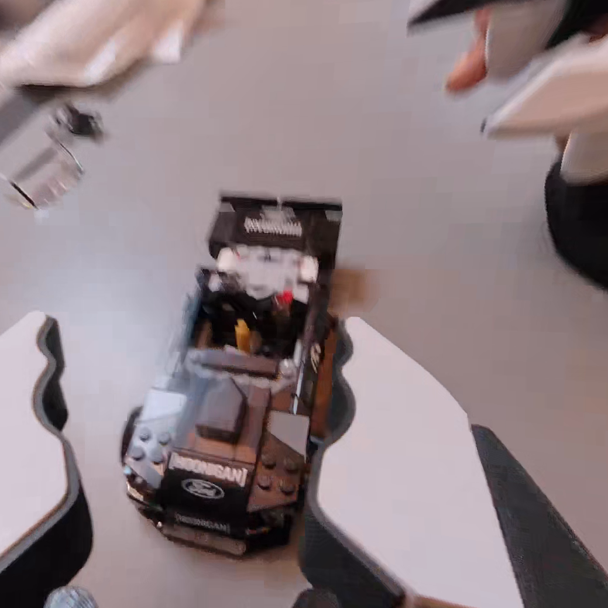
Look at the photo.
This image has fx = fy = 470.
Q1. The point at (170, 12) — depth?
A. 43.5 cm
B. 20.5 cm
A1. A

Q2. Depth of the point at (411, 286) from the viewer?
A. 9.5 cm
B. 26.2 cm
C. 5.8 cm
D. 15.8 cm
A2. B

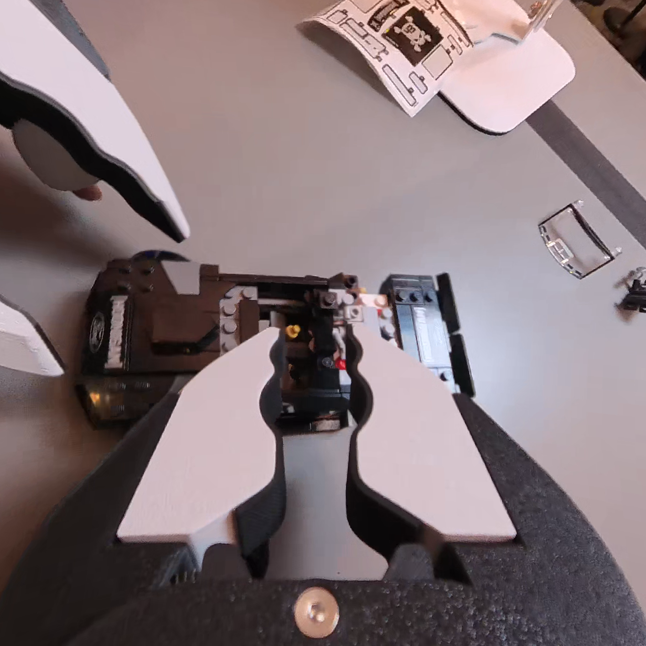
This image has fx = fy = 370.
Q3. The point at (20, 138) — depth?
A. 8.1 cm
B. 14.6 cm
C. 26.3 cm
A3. B

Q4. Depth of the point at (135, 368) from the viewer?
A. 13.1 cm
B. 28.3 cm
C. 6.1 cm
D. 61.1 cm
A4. A

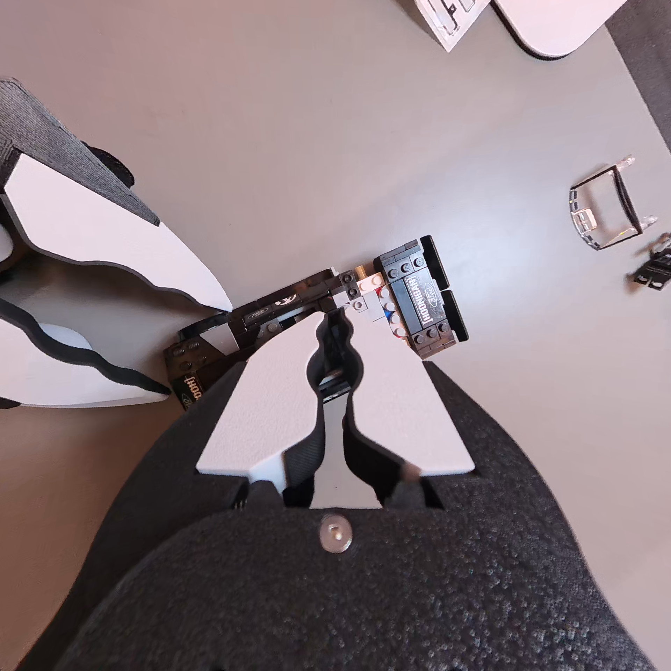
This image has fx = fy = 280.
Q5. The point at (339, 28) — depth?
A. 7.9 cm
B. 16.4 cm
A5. B

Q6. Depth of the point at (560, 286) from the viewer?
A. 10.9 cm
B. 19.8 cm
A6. B

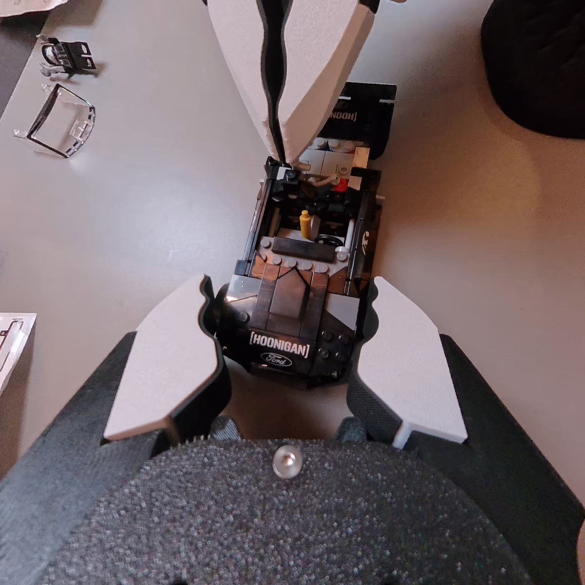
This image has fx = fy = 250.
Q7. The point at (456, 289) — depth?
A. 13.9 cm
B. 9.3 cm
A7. A

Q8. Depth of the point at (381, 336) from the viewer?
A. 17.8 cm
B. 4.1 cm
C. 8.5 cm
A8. C

